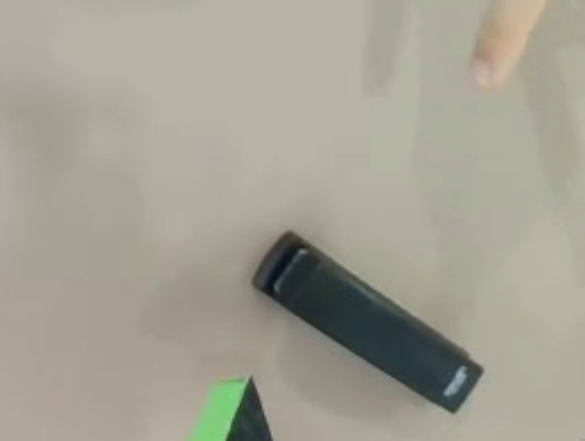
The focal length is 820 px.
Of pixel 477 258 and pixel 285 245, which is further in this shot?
pixel 477 258

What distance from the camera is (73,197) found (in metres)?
0.388

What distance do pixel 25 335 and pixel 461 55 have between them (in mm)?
264

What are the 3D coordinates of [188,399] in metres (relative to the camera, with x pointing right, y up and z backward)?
(-0.053, -0.090, -0.406)

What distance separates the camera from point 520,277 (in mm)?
434

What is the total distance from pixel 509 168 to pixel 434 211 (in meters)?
0.048

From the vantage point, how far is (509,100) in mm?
424

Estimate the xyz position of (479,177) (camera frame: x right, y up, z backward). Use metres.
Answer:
(0.099, 0.022, -0.425)

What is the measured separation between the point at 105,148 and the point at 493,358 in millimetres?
232

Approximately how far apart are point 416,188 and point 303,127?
0.067 metres

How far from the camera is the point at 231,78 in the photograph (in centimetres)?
39.7

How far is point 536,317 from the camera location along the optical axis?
0.438 m

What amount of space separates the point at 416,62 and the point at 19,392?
0.860 feet

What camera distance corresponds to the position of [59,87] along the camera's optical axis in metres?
0.382

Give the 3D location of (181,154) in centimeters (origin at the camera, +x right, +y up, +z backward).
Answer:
(-5.4, 3.1, -39.6)

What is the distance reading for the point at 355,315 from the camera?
0.369m

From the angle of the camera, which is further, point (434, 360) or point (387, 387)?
point (387, 387)

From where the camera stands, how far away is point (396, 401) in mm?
426

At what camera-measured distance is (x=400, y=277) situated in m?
0.421

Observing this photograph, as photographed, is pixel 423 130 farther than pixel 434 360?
Yes
